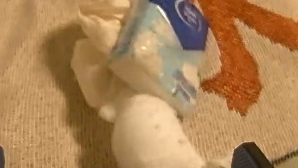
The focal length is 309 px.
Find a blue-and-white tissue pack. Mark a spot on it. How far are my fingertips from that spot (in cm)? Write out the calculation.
Where the fingertips would meet: pixel (115, 141), depth ≈ 13.1 cm
Blue-and-white tissue pack: pixel (161, 45), depth ≈ 14.9 cm
Ahead = object depth − fingertip depth = 14.9 − 13.1 = 1.8 cm
Right of the fingertips ≈ 2.2 cm
Down from the fingertips ≈ -4.3 cm
Distance = √(ahead² + right² + down²) = √(1.8² + 2.2² + (-4.3)²) = 5.2 cm
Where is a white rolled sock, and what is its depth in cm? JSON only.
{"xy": [163, 150], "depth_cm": 13.0}
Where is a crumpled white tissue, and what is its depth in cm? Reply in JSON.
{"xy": [100, 20], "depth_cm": 17.2}
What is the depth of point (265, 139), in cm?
15.8
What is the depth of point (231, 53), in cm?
19.4
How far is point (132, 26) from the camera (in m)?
0.15
